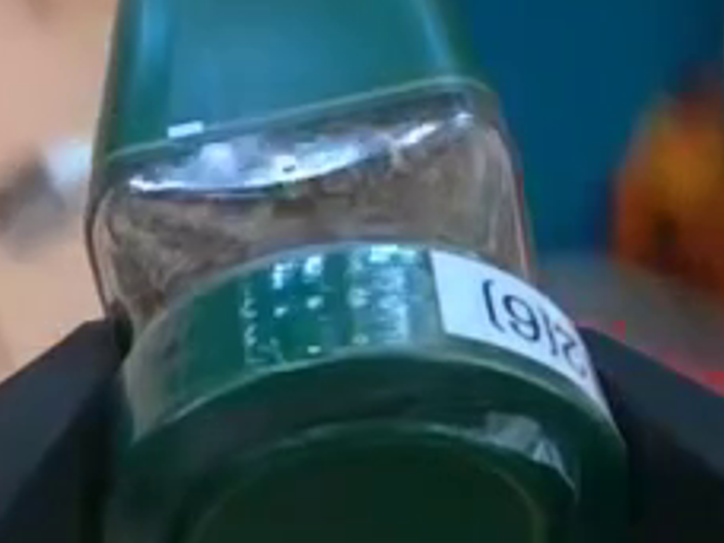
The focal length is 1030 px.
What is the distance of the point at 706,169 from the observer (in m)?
0.299

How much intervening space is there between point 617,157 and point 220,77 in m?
0.285

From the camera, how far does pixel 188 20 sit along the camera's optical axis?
120 mm

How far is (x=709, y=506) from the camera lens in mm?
78

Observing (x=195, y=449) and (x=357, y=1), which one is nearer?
(x=195, y=449)

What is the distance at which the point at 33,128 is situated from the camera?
0.353 metres

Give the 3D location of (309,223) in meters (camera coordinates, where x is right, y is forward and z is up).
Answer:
(-0.005, 0.096, 0.005)

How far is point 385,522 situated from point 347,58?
0.163ft

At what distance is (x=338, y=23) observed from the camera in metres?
0.115

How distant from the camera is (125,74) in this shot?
113mm

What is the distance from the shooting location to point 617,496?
3.49 inches

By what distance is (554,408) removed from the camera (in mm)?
81

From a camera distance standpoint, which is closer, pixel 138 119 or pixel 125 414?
pixel 125 414

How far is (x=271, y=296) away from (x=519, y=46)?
32.0cm

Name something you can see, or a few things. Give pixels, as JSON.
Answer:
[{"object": "green-lidded glass spice jar", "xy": [319, 214]}]

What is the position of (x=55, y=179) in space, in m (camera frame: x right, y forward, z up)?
(-0.104, 0.340, 0.031)

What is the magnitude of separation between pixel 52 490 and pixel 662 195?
0.261 meters

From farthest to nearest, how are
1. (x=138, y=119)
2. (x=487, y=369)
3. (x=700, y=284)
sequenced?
(x=700, y=284) > (x=138, y=119) > (x=487, y=369)
